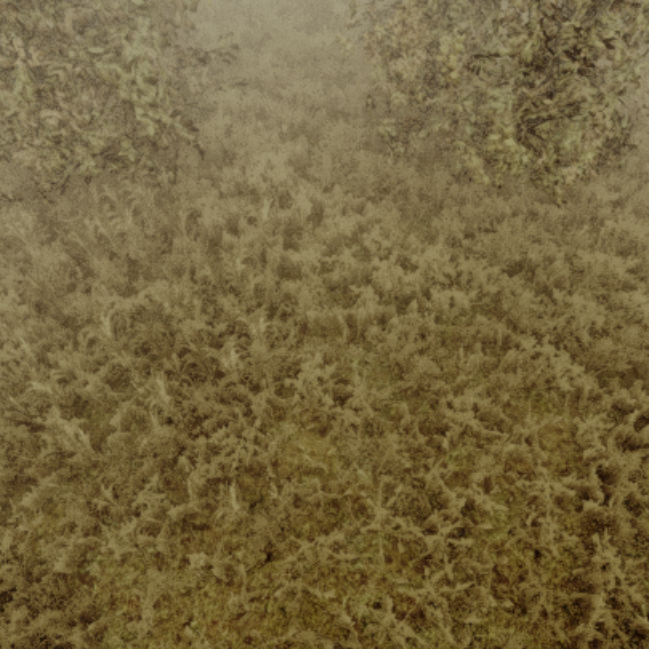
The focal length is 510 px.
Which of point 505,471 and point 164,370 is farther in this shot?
point 164,370

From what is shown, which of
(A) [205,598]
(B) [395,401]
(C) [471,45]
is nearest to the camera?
(A) [205,598]

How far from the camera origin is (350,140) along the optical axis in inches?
292

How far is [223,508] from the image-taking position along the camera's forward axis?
445 cm

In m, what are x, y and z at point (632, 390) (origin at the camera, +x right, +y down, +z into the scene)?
(3.24, 0.70, 5.28)

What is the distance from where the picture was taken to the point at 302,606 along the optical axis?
4531 millimetres

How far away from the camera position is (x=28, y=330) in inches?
235

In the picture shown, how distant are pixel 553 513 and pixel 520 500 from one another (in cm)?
32

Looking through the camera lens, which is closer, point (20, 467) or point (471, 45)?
point (20, 467)

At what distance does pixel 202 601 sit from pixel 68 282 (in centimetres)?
402

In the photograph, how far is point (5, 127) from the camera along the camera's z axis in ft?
19.7

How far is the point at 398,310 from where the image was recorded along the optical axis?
6.30 m

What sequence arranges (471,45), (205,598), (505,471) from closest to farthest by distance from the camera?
(205,598) → (505,471) → (471,45)

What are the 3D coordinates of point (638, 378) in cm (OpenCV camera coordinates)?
(352, 61, 561)

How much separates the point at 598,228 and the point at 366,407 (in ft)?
13.8

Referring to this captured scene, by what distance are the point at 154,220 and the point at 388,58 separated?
3953 millimetres

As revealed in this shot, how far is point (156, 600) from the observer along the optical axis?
455cm

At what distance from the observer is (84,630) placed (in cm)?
439

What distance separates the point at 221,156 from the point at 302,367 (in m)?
4.06

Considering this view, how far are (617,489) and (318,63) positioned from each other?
319 inches

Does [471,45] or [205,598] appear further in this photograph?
[471,45]

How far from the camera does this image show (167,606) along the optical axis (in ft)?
15.1

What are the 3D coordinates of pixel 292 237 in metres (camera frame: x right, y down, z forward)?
(-0.43, -1.16, 7.00)
